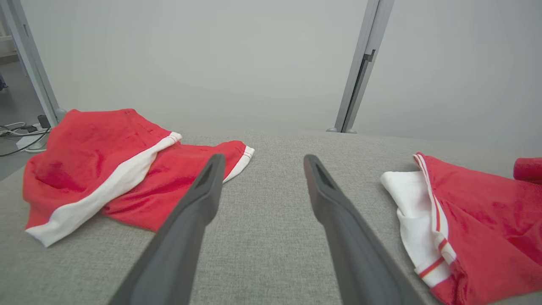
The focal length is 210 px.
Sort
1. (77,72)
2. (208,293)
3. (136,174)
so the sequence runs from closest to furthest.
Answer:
(208,293) → (136,174) → (77,72)

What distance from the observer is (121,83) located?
650 mm

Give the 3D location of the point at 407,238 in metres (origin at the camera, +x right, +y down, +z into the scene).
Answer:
(0.135, 0.089, 0.199)

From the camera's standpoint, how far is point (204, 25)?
56.9 cm

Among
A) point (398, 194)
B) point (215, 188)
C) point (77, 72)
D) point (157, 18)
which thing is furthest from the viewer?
point (77, 72)

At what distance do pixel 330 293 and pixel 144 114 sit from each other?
0.758 m

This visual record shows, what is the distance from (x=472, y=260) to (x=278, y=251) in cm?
17.3

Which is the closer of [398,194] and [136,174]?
[136,174]

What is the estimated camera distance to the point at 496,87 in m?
0.640

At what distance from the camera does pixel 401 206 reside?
0.751 ft

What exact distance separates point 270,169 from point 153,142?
0.509ft

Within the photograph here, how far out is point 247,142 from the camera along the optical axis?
0.357 metres

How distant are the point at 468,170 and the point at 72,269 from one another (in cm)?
45.7

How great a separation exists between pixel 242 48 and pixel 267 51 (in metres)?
0.074

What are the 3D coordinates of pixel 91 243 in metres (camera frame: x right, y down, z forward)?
(-0.163, 0.088, 0.182)

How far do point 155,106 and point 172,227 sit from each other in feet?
2.414

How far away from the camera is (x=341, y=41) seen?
23.16 inches

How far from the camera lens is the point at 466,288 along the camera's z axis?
5.93 inches

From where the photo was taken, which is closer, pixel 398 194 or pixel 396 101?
pixel 398 194

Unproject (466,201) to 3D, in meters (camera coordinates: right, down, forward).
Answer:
(0.227, 0.062, 0.230)

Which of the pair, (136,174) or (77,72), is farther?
(77,72)

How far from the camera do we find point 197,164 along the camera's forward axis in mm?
245

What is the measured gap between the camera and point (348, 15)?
556mm
